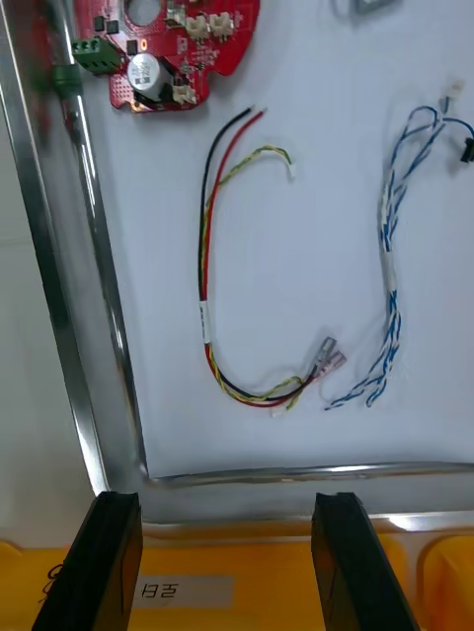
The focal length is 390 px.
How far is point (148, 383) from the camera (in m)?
0.224
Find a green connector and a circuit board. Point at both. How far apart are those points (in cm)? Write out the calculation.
Green connector: pixel (96, 55), depth ≈ 17.4 cm
Circuit board: pixel (190, 40), depth ≈ 17.1 cm
Difference in the image plane ≈ 4.3 cm
Depth difference = 17.4 − 17.1 = 0.3 cm
Total distance = √(difference in the image plane² + depth difference²) = √(4.3² + 0.3²) = 4.3 cm
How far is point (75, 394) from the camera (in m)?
0.198
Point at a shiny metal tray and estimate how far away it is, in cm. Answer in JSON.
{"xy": [53, 152], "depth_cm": 18.3}
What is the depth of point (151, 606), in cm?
20.0
